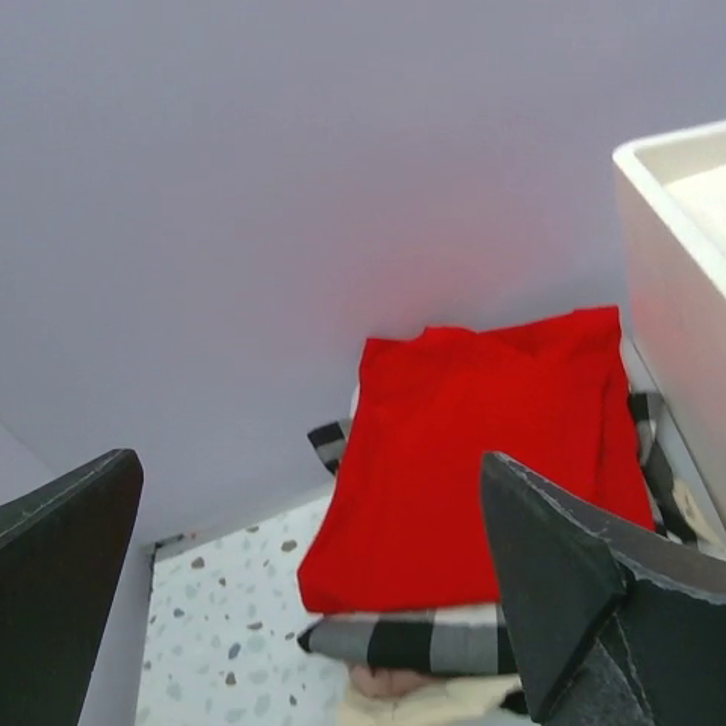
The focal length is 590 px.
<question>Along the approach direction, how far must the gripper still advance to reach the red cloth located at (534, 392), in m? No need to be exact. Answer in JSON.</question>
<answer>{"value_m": 0.25}</answer>
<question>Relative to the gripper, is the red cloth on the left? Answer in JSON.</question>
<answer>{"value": false}</answer>
